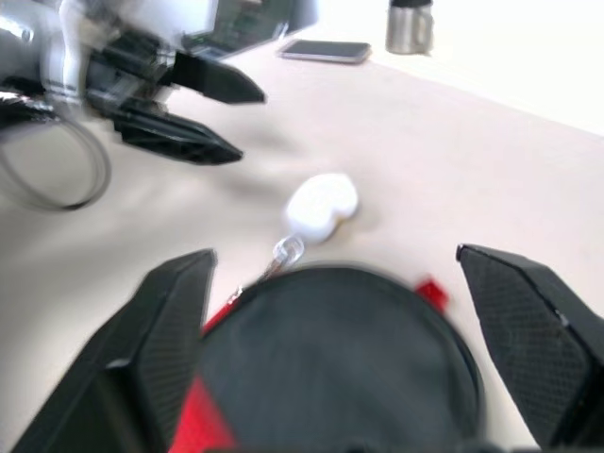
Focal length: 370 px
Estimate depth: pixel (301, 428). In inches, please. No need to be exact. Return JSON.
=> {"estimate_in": 8}
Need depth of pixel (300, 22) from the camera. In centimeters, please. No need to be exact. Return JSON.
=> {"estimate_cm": 90}
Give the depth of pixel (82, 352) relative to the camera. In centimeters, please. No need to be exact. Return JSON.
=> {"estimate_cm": 6}
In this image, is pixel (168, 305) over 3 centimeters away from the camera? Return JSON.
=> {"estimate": true}
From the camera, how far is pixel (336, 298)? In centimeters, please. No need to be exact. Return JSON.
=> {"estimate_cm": 26}
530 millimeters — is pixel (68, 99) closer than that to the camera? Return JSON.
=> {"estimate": true}
